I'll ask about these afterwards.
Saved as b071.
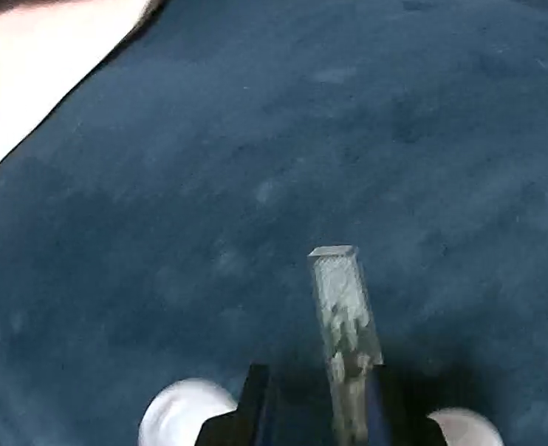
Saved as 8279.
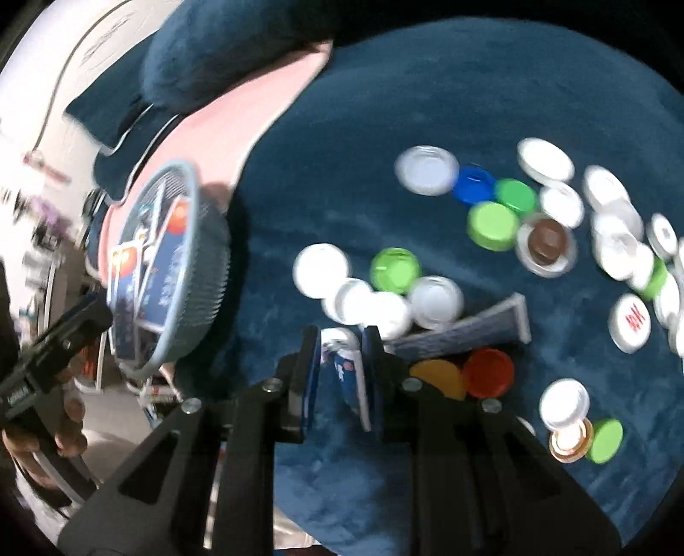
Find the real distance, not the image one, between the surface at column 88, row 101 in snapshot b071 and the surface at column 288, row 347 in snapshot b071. About 8.9 inches.
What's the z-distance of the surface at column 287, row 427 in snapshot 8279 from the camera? 2.5 inches from the camera.
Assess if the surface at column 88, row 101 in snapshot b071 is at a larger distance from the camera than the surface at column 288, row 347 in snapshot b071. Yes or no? Yes.
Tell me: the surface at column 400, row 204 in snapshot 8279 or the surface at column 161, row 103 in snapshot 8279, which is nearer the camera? The surface at column 400, row 204 in snapshot 8279 is in front.
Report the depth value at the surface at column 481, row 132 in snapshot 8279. The depth is 6.8 inches.
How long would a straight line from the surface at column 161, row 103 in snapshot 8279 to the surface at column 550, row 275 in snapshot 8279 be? Straight line: 32.2 inches.
